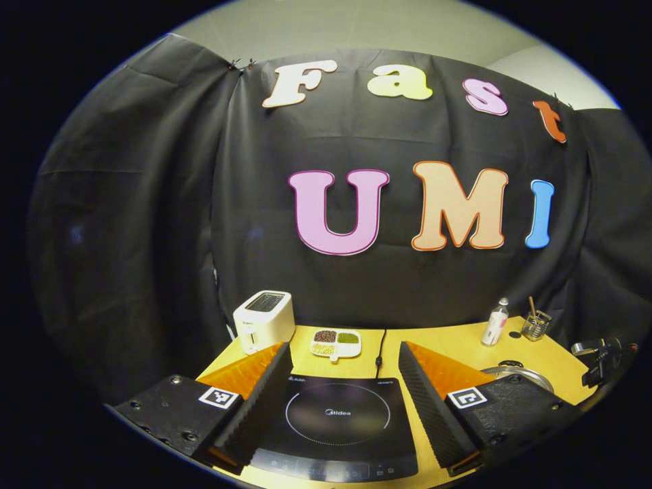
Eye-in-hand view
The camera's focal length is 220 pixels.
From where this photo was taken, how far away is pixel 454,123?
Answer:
51.3 cm.
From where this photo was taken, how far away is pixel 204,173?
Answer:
70.1 cm.
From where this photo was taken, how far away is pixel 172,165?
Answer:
56.7 cm.
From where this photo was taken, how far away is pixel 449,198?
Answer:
55.2 cm.
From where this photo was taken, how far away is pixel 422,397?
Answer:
7.3 cm.
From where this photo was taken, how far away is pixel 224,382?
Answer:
7.8 cm.
